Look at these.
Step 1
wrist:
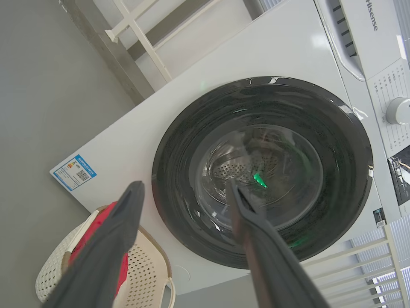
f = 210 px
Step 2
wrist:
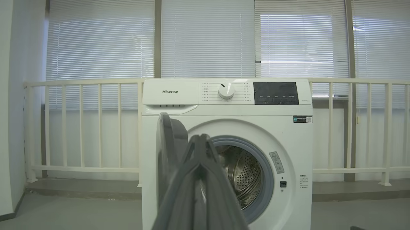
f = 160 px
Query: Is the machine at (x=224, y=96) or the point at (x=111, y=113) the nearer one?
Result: the machine at (x=224, y=96)
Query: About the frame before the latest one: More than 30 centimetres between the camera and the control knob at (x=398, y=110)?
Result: yes
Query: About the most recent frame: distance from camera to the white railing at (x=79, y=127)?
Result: 125.8 centimetres from the camera.
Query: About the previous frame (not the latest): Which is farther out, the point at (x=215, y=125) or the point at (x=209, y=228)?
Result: Probably the point at (x=209, y=228).
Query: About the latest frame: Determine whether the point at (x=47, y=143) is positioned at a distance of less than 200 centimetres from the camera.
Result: yes
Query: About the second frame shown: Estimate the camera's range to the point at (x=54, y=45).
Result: It's roughly 133.6 centimetres from the lens.
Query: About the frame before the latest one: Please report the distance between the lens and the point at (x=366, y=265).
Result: 131.9 centimetres or so.
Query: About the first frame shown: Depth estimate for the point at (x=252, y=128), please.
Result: Maybe 43.6 centimetres.
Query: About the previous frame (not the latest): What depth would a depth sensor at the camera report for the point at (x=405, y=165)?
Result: Maybe 46.7 centimetres.
